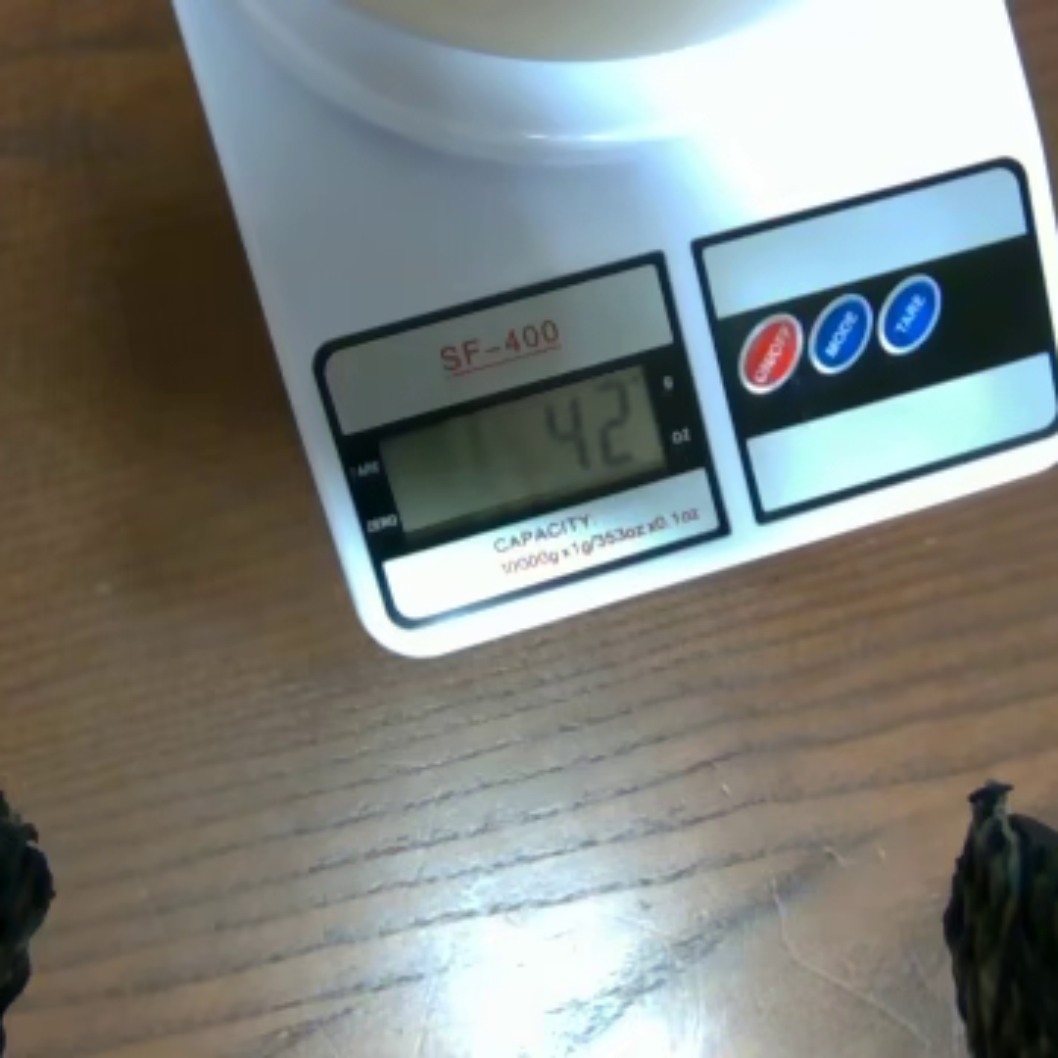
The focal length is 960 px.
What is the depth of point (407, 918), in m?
0.194
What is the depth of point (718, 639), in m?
0.199
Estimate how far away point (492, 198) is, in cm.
17.1
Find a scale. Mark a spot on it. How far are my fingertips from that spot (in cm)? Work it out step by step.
Where the fingertips would meet: at (493, 869), depth: about 9.5 cm
Scale: at (662, 283), depth: about 17.6 cm
Ahead = object depth - fingertip depth = 17.6 - 9.5 = 8.1 cm
Right of the fingertips: about 3.0 cm
Down from the fingertips: about -7.9 cm
Total distance = sqrt(ahead^2 + right^2 + down^2) = sqrt(8.1^2 + 3.0^2 + (-7.9)^2) = 11.7 cm
